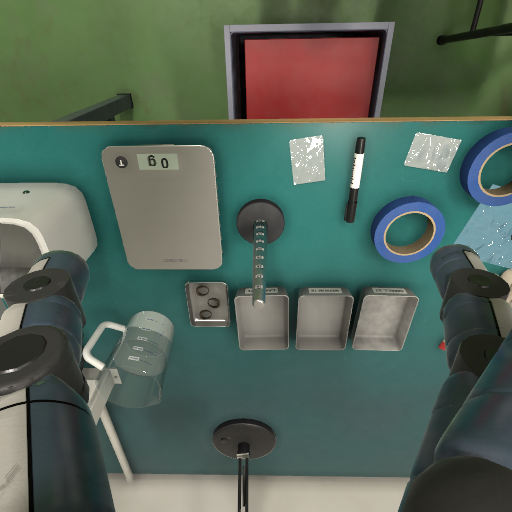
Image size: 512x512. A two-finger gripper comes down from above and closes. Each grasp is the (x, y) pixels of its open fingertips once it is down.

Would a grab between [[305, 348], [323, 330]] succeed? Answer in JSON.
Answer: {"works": true}

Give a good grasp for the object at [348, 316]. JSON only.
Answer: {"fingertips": [[331, 296], [332, 277]]}

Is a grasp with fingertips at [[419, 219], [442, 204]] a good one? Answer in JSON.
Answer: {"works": true}

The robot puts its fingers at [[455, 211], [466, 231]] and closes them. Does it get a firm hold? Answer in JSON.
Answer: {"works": false, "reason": "misses"}

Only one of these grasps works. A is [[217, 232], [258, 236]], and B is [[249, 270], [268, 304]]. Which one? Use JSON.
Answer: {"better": "B", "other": "finger_hits_object"}

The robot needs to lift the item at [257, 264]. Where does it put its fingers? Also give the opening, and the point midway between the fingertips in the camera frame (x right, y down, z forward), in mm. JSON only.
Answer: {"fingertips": [[243, 287], [274, 288]], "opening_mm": 38, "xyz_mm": [4, 39, 425]}

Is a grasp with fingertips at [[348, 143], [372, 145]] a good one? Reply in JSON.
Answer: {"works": false, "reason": "off_balance"}

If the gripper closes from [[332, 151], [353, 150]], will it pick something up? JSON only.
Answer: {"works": false, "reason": "finger_hits_object"}

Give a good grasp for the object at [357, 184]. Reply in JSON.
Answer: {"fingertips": [[342, 180], [365, 180]]}

